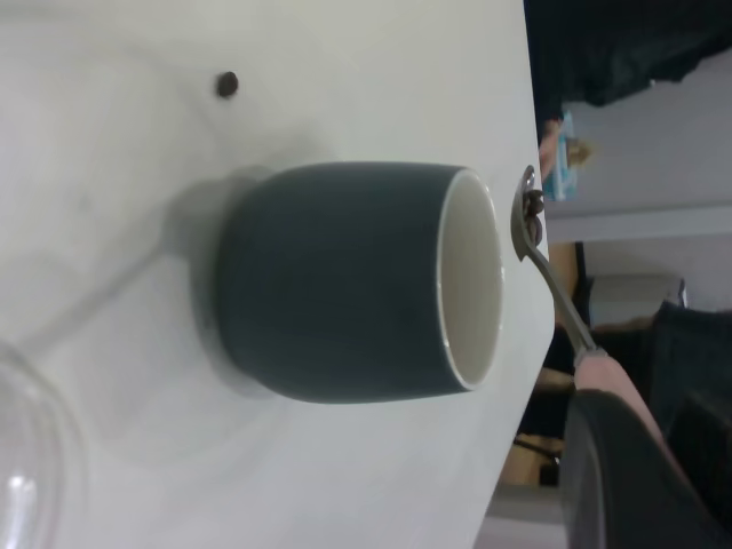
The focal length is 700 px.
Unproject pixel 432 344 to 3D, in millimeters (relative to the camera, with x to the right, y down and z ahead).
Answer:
(19, 20, 226)

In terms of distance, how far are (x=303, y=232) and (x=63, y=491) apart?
0.352 ft

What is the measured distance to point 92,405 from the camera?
0.708 ft

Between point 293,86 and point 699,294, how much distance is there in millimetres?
1952

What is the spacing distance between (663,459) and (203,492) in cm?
19.7

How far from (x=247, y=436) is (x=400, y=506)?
0.571 ft

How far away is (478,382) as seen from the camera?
25.8cm

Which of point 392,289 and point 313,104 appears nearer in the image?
point 392,289

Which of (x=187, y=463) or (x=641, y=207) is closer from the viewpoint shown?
(x=187, y=463)

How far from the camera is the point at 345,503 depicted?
14.32 inches

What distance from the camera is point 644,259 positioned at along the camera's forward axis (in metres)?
2.023

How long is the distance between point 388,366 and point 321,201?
6.1cm

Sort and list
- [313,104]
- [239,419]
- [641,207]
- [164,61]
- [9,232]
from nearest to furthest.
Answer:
[9,232] → [164,61] → [239,419] → [313,104] → [641,207]

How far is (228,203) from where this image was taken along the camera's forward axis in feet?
0.903

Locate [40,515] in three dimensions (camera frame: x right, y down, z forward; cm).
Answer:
(-9.3, 6.5, 19.8)

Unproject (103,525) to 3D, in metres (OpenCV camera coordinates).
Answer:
(-0.084, 0.075, 0.219)

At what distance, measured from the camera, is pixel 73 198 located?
21.1 cm

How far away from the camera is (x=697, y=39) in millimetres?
1154

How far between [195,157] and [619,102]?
148.1cm

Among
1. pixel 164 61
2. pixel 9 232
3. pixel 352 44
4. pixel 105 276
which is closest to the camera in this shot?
pixel 9 232

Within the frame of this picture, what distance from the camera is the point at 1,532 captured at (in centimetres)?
18.7

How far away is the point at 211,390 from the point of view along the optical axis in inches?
10.47

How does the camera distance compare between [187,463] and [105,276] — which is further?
[187,463]
